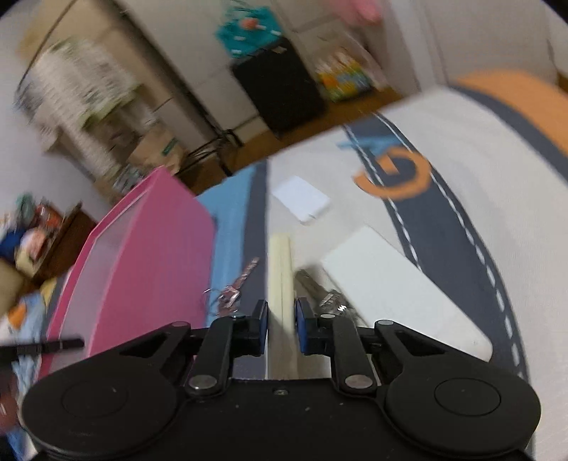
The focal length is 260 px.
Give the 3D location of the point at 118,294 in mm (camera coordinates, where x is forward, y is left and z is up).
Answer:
(184, 131, -37)

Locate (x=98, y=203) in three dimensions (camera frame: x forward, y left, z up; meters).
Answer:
(1.541, 1.291, 0.329)

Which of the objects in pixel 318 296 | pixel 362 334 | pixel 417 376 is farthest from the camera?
pixel 318 296

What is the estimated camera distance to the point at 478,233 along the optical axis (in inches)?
6.05

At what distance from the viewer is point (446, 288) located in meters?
0.149

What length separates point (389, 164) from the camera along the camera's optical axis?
243 millimetres

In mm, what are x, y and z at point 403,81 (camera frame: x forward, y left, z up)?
(1025, -616, 844)

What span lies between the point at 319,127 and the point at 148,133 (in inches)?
39.29

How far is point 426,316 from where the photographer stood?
0.130 m

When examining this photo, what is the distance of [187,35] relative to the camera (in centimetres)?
105.7

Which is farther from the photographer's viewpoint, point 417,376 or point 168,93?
point 168,93

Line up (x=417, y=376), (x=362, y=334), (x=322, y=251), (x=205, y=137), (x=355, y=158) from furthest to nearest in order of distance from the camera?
(x=205, y=137) > (x=355, y=158) > (x=322, y=251) > (x=362, y=334) > (x=417, y=376)

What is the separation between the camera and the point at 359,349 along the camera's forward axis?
73 mm

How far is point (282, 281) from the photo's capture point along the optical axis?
0.451 feet

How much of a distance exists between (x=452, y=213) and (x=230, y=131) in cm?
161.8

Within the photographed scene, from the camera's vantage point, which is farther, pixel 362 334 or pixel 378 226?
pixel 378 226

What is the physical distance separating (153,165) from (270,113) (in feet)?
2.428

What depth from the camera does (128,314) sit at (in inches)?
7.32

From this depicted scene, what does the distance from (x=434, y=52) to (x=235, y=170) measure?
1.218 meters

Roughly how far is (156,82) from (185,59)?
281 millimetres

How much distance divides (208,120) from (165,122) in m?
0.318

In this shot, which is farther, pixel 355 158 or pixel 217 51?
pixel 217 51

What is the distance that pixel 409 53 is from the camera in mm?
770
